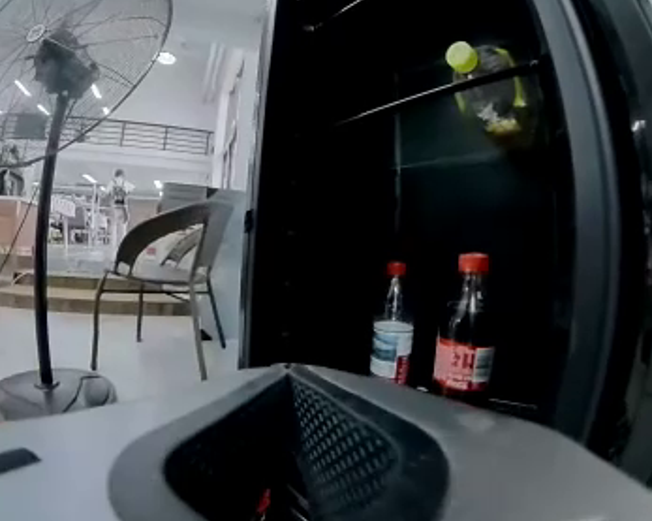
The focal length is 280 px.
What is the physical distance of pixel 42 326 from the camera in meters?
0.621

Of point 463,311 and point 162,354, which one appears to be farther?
point 162,354

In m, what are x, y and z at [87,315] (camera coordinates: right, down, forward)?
(-1.595, 0.415, 1.525)

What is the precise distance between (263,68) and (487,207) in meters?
0.403

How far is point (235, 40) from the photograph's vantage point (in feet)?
8.639

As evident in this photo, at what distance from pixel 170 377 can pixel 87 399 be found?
14.21 inches

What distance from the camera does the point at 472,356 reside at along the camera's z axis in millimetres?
246

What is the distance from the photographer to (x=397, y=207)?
534 millimetres

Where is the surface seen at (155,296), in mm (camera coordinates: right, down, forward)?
(-1242, 287, 1852)

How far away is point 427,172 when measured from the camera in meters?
0.494

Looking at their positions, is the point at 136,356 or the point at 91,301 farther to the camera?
the point at 91,301

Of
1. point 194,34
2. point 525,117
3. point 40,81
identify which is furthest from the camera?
point 194,34

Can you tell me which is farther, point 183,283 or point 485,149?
point 183,283

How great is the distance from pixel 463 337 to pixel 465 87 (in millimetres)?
238

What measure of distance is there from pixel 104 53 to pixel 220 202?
26.39 inches

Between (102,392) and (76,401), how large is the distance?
0.096 m

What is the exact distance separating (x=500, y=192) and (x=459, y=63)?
23.3 cm

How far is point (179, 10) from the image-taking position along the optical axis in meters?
2.243

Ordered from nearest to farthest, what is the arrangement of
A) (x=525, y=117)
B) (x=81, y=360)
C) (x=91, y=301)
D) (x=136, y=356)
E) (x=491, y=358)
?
1. (x=491, y=358)
2. (x=525, y=117)
3. (x=81, y=360)
4. (x=136, y=356)
5. (x=91, y=301)

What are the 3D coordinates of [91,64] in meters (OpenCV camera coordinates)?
(-0.744, -0.620, 0.593)

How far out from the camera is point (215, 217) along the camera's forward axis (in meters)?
1.000

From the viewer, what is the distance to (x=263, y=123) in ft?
1.090

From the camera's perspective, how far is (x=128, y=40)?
2.006ft
